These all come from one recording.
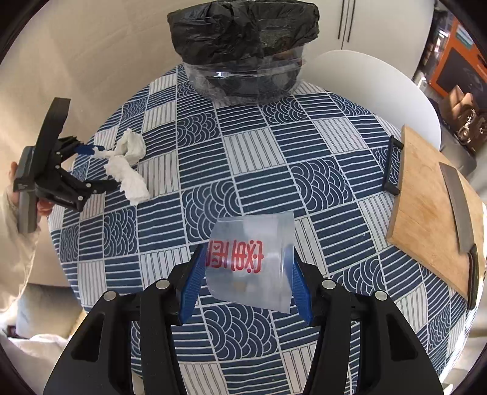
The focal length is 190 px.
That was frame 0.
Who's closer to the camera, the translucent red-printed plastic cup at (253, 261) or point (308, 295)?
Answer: Point (308, 295).
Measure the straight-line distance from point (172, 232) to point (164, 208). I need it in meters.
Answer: About 0.037 meters.
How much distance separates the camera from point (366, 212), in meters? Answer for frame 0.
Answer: About 0.206 meters.
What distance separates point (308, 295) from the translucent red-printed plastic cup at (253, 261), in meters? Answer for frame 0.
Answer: About 0.041 meters.
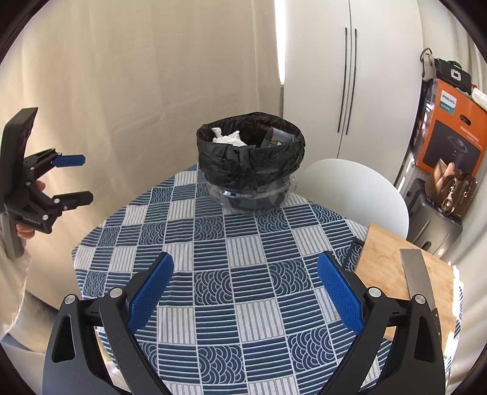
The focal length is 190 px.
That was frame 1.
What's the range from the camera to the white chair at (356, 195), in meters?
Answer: About 0.508 meters.
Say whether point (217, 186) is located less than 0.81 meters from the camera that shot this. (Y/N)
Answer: Y.
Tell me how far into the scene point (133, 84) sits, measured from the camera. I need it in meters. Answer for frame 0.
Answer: About 0.491 meters.
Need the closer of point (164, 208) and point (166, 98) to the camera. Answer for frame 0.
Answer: Point (164, 208).
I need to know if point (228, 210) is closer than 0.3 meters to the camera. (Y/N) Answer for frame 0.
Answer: Y.
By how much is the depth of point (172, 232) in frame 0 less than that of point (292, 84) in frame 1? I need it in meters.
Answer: 0.939 meters.
